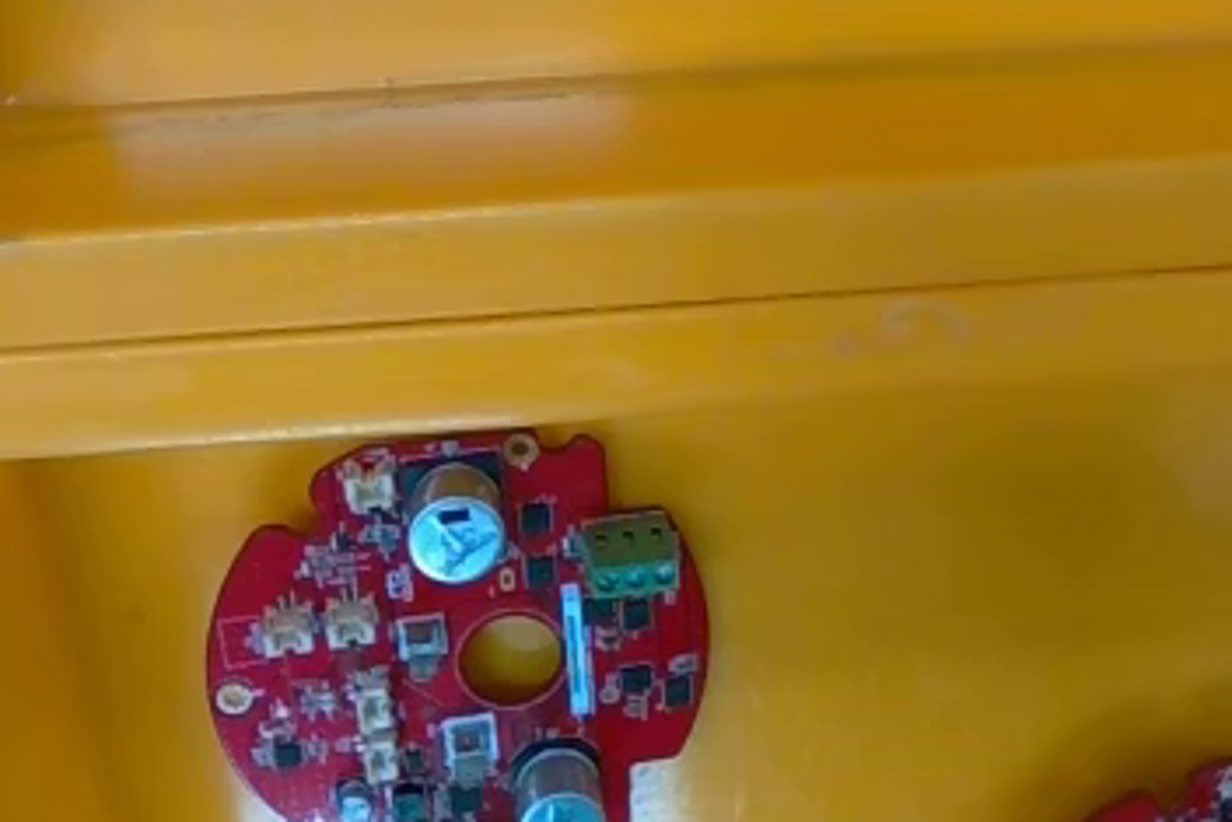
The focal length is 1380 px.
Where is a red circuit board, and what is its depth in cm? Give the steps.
Location: (344, 613)
Endpoints: (216, 712), (696, 586)
Span in the image = √((696 - 216)² + (712 - 586)²) = 496 px
Physical span ≈ 9.0 cm
Depth = focal length × physical span / span in the image = 1380 × 9.0 / 496 = 25.0 cm
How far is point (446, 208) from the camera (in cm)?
17.4
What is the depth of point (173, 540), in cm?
25.2
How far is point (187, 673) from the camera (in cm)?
26.2
